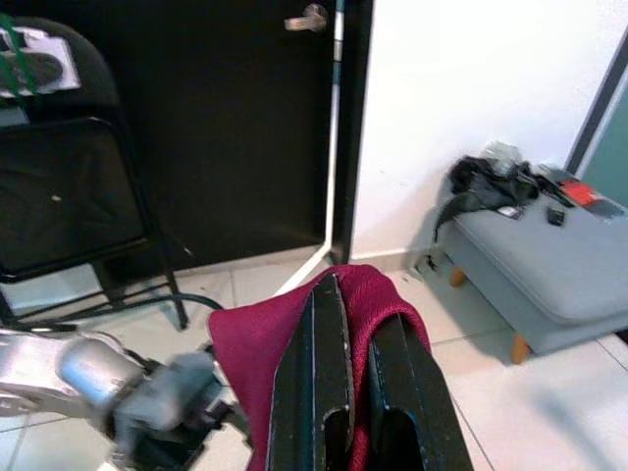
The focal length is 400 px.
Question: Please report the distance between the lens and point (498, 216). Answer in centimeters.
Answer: Around 111.8 cm

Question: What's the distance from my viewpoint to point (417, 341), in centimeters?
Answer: Around 7.9 cm

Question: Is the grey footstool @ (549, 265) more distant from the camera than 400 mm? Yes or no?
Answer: Yes

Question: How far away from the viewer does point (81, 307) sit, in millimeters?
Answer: Around 1273 mm

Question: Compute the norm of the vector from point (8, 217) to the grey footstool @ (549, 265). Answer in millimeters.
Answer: Around 1311 mm

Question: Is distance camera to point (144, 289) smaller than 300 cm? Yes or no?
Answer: Yes

